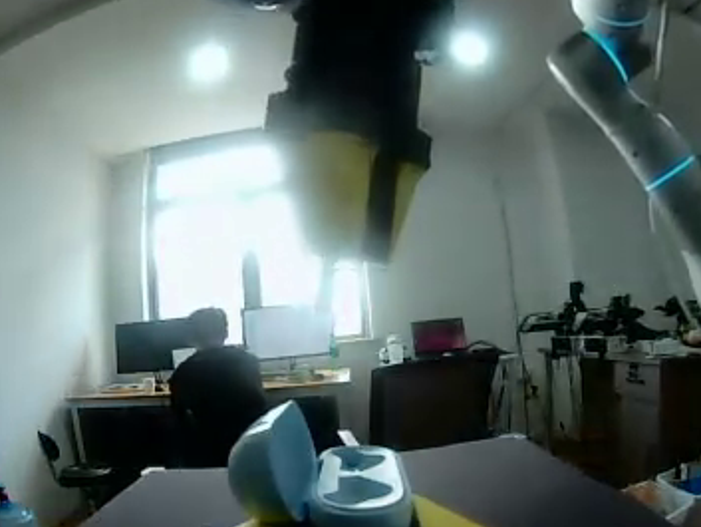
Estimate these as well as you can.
[request] Identify whichever of the spot at 588,158 and the spot at 459,438 lies farther from the camera.
[reply] the spot at 588,158
[request] From this vantage point, how far off is the spot at 193,243? Roughly is fine.
[reply] 285 cm
[request] Depth of the spot at 271,28 from the viewer? Roughly is fine.
[reply] 191 cm
[request] Which is the more distant of the spot at 48,492 and the spot at 570,140?
[reply] the spot at 570,140
[request] Camera-to-spot at 435,225 range? Roughly is fine.
[reply] 288 cm
[request] Straight-line distance, the spot at 459,438 to the spot at 570,140? Roughly is fine.
[reply] 240 cm
